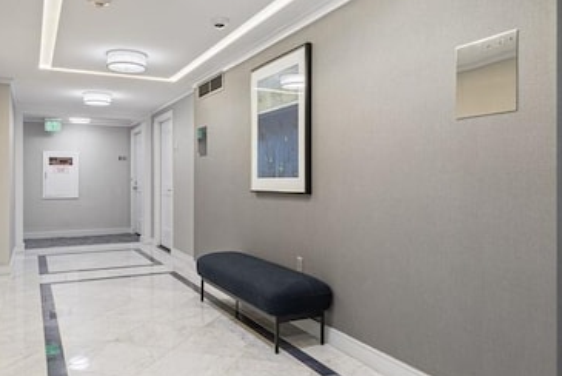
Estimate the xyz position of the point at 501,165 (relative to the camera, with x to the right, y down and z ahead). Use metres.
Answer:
(1.03, -0.10, 2.25)

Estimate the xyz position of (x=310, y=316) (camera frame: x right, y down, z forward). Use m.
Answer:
(0.21, 0.94, 3.40)

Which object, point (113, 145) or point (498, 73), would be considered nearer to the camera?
point (498, 73)

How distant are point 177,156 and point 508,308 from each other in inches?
226

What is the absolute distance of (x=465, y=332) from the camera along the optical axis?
2.41 metres

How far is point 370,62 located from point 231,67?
2391 millimetres

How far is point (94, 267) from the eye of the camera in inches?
253

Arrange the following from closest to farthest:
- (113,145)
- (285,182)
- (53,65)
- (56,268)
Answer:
(285,182) → (53,65) → (56,268) → (113,145)

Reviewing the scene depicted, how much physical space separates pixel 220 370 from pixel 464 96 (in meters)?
2.16

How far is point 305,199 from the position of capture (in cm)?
383

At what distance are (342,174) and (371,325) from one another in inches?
41.3

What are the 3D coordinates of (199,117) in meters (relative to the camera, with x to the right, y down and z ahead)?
(-1.06, -0.89, 6.08)

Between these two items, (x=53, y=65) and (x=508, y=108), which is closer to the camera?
(x=508, y=108)

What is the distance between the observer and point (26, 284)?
534 cm

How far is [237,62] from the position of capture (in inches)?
197

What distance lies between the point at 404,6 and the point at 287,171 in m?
1.65

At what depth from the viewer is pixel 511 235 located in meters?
2.19

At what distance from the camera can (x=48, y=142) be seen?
32.2 feet

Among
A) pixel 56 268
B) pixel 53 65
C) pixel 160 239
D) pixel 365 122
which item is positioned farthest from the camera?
pixel 160 239

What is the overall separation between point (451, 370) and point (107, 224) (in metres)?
9.27

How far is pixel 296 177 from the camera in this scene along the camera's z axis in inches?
153

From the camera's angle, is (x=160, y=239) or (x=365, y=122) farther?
(x=160, y=239)

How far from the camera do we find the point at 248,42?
4462 millimetres
